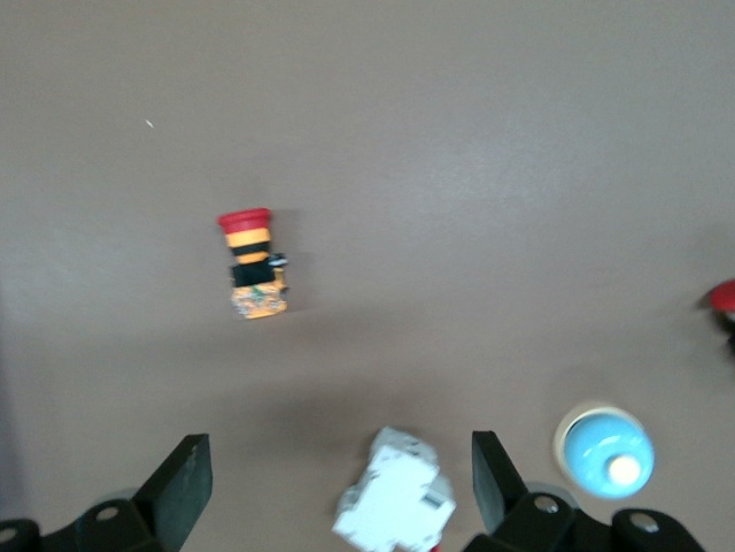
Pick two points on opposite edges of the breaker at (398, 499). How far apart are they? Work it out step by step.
Actual span ≈ 6.7 cm
Edges: (361, 478), (445, 526)
Span in the image = √((445 − 361)² + (526 − 478)²) = 97 px
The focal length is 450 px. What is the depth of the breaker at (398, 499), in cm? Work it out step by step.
Depth = focal length × actual span ÷ span in the image = 450 × 6.7 ÷ 97 = 31.1 cm
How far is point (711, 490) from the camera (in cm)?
33.7
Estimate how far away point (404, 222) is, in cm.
33.4
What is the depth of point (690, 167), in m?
0.32
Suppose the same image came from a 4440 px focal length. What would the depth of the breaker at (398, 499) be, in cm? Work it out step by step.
Depth = focal length × actual span ÷ span in the image = 4440 × 6.7 ÷ 97 = 306.7 cm
